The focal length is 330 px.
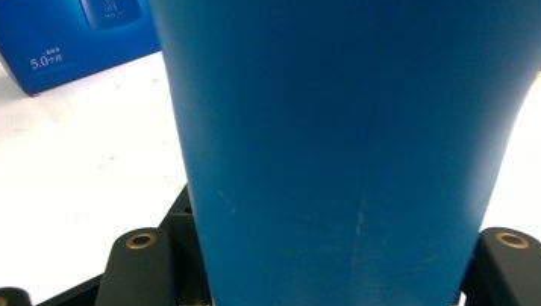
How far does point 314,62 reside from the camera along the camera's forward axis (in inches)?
1.48

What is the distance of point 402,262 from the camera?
5.3 cm

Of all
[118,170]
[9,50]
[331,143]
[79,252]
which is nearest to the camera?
[331,143]

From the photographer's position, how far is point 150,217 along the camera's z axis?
218mm

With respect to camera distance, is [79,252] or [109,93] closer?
[79,252]

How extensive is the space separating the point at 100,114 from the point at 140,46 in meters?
0.145

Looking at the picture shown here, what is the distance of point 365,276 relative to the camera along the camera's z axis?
0.054m

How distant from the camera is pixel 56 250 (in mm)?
203

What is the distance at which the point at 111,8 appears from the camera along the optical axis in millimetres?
397

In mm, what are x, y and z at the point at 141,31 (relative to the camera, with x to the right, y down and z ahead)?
(-166, -157, 431)

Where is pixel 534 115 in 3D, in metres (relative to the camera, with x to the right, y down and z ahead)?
(0.225, -0.032, 0.274)

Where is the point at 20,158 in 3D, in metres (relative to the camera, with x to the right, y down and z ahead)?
(-0.215, 0.005, 0.286)

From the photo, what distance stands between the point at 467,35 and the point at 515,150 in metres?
0.262

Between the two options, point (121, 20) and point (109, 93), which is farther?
point (121, 20)

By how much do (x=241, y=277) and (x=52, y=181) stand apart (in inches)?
10.12

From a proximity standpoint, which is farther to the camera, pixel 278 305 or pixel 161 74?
pixel 161 74

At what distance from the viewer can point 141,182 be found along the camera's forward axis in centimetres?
24.7

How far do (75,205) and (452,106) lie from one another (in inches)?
10.06

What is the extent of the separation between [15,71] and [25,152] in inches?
4.91

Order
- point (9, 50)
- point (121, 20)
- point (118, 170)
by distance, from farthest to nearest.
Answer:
point (121, 20), point (9, 50), point (118, 170)

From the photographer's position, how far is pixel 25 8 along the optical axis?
13.55 inches

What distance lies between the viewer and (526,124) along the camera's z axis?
265mm

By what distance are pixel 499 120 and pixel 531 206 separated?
20.8cm
